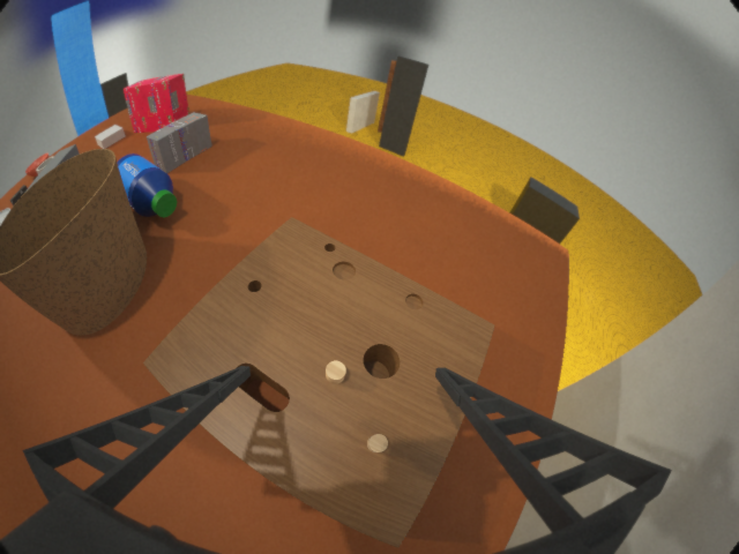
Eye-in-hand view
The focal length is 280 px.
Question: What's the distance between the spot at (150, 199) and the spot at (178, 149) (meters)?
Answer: ~0.15 m

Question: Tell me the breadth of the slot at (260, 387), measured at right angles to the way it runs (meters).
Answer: ~0.02 m

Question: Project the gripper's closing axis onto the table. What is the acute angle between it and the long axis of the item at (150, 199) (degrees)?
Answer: ~33 deg

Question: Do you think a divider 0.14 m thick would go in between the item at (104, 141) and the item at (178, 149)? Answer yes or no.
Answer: Yes

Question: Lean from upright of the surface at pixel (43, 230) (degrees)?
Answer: ~6 deg

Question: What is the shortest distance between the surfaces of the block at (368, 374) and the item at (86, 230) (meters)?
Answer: ~0.09 m

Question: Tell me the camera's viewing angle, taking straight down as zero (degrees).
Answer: ~38 deg

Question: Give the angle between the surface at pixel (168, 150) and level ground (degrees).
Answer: ~90 deg

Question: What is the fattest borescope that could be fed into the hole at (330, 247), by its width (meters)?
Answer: ~0.01 m

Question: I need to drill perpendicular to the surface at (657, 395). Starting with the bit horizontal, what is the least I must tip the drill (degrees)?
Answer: ~0 deg

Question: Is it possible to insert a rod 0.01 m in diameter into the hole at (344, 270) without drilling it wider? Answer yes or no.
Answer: Yes

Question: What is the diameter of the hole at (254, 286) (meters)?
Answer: ~0.01 m

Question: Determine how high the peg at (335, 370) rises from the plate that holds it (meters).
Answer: ~0.01 m

